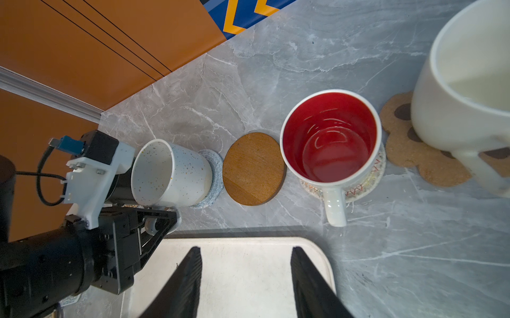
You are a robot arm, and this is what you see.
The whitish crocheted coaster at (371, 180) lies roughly 7.0 in from the fingertips.
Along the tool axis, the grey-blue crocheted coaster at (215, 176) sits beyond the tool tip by 7.9 in.
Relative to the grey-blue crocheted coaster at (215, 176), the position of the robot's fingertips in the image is lower.
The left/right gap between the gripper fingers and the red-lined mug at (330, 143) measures 4.2 in to the right.
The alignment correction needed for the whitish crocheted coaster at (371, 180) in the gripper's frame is 5.5 in to the right and 1.1 in down.
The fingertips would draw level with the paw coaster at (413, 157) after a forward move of 4.1 in.
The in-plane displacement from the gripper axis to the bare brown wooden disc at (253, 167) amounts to 0.4 in to the right and 2.2 in down.
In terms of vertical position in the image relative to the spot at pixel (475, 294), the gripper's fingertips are further up.
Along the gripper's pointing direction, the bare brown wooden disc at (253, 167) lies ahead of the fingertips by 7.0 in.
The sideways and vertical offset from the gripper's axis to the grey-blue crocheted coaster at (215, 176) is 2.1 in to the left and 3.4 in down.
